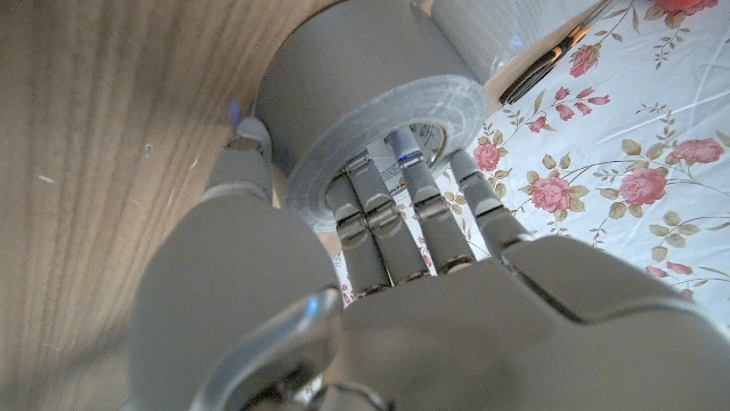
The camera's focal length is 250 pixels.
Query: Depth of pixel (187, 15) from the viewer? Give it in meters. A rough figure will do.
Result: 0.09 metres.
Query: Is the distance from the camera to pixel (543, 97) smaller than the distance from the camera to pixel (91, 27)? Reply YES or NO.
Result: NO.
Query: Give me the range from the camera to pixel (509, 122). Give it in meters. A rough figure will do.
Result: 0.45 metres.
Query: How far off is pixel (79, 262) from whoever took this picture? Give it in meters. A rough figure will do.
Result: 0.15 metres.
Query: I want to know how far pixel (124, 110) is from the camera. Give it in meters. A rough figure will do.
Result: 0.10 metres.
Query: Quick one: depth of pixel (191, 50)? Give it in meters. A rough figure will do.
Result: 0.10 metres.
